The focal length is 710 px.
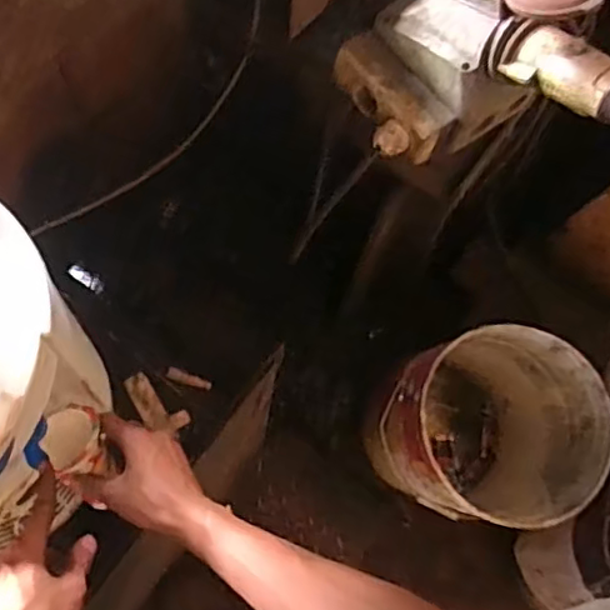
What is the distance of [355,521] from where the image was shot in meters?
1.41

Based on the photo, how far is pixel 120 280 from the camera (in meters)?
1.53

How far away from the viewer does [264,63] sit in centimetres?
137.4

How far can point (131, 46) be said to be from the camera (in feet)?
3.52

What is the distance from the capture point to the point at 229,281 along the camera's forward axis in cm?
151.8

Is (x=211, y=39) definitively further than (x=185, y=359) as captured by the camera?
No

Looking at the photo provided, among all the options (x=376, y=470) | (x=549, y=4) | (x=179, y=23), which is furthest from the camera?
(x=376, y=470)

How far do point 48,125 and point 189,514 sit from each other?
71.6 centimetres

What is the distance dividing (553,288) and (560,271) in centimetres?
3.6

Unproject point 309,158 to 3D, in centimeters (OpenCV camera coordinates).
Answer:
(0.4, -29.1, 140.8)

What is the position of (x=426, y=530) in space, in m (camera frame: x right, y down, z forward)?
(0.210, 0.402, 1.345)

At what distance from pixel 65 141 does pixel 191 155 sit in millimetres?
398

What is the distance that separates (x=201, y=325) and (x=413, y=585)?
0.64m

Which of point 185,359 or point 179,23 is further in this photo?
point 185,359

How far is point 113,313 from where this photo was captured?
1.54m

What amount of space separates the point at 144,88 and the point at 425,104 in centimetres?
63.5

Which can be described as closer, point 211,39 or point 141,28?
point 141,28

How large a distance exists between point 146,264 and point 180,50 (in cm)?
51.5

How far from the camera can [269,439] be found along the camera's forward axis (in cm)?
143.1

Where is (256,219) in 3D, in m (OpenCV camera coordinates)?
(-0.104, -0.180, 1.483)

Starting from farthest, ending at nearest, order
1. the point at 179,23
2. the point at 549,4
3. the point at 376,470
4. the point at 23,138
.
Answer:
the point at 376,470 > the point at 179,23 > the point at 23,138 > the point at 549,4

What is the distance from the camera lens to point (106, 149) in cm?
119.2

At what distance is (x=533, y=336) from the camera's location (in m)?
1.17
